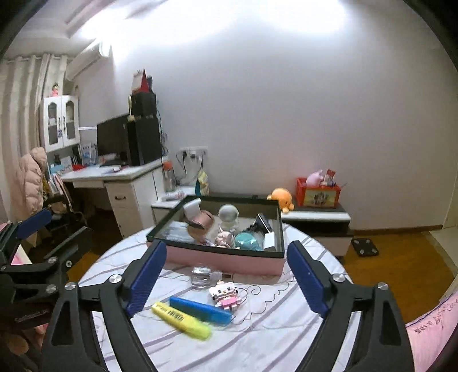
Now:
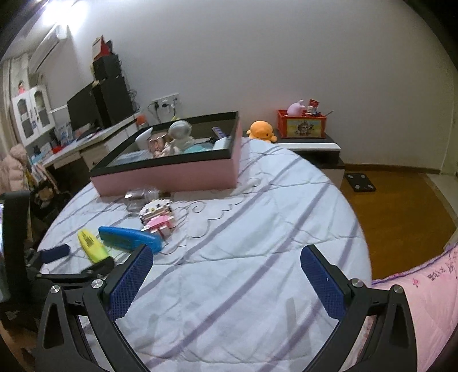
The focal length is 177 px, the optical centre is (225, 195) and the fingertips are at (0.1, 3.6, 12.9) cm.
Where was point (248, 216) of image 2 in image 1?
[293, 300]
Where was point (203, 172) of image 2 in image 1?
[260, 264]
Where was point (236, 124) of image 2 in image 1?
[279, 215]
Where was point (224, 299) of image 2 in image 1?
[280, 352]
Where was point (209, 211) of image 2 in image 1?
[264, 295]
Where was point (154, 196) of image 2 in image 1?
[218, 276]
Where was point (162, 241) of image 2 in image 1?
[231, 315]
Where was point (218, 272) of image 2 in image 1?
[276, 337]
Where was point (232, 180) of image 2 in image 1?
[279, 271]
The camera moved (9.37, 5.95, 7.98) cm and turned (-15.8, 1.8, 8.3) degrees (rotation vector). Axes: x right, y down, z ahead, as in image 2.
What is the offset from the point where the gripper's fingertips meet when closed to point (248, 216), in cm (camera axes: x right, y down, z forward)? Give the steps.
Same point in image 1: (293, 300)
Lens distortion: too large to triangulate
Depth ≈ 19.6 cm
Right of the camera = (x − centre x) × depth / focal length = (248 − 225) × 19.6 / 177 = 2.5 cm
Down from the camera = (y − centre y) × depth / focal length = (216 − 195) × 19.6 / 177 = 2.3 cm
From the fingertips = (right, down, depth) − fingertips = (2.5, 2.3, 19.6) − (0.1, 3.6, 12.9) = (2.4, -1.3, 6.7) cm
If I closed now, would that point be between the fingertips? no
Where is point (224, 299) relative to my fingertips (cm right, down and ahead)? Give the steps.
Same point in image 1: (280, 352)
Lens distortion: too large to triangulate
Depth ≈ 12.6 cm
Right of the camera ≈ -0.1 cm
Down from the camera ≈ 8.4 cm
From the fingertips = (right, down, depth) − fingertips = (-0.1, 8.4, 12.6) − (0.1, 3.6, 12.9) = (-0.2, 4.8, -0.3) cm
If I closed now, would that point be between the fingertips? no
